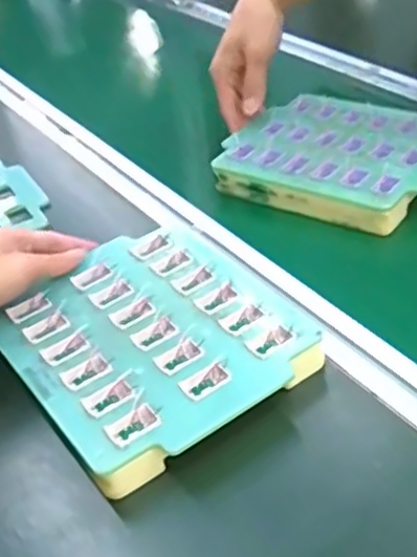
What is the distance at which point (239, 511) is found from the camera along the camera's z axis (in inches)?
15.67

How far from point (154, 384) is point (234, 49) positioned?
425mm

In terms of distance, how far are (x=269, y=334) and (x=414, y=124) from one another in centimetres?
33.9

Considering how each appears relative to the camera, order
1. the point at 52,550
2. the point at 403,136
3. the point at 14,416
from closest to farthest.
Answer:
the point at 52,550 → the point at 14,416 → the point at 403,136

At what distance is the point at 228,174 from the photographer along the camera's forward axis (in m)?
0.699

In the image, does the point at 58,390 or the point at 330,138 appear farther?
the point at 330,138

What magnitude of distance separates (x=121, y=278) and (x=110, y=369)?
0.328 ft

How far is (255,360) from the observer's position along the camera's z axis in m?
0.451

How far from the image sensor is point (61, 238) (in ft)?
1.853

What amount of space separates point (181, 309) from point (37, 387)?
0.373 ft

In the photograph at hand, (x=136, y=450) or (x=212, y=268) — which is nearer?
(x=136, y=450)

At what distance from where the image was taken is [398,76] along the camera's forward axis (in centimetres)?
85.6

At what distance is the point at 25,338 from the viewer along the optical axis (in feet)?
1.662

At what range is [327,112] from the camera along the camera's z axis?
0.747 metres

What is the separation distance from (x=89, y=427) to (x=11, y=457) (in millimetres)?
76

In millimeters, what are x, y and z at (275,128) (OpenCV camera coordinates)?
(71, -156, 742)

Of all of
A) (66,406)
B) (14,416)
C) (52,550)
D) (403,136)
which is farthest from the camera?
(403,136)

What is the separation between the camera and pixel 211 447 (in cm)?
43.9

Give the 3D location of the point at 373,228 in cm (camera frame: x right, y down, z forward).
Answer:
(14.8, -4.5, 61.2)

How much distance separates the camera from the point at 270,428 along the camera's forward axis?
1.468ft

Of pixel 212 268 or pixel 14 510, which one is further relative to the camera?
pixel 212 268

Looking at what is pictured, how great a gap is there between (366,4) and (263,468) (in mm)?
984

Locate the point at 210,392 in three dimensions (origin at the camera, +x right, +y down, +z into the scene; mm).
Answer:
(1, 74, 435)
